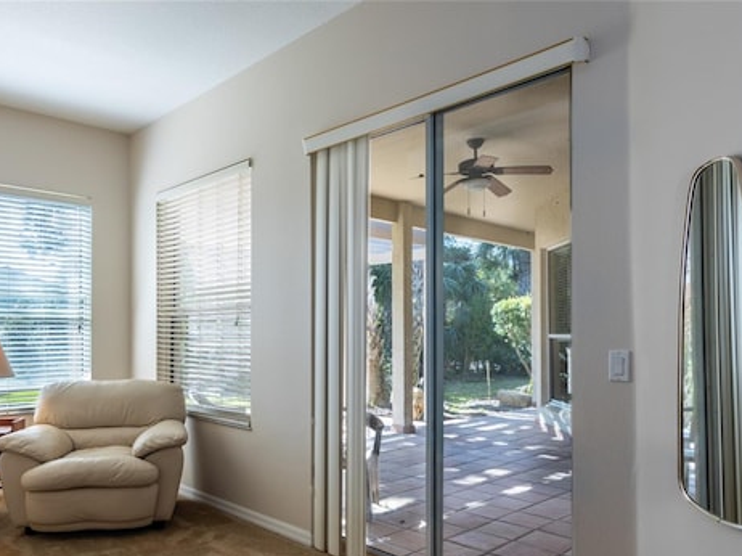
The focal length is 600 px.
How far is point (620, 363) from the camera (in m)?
2.199
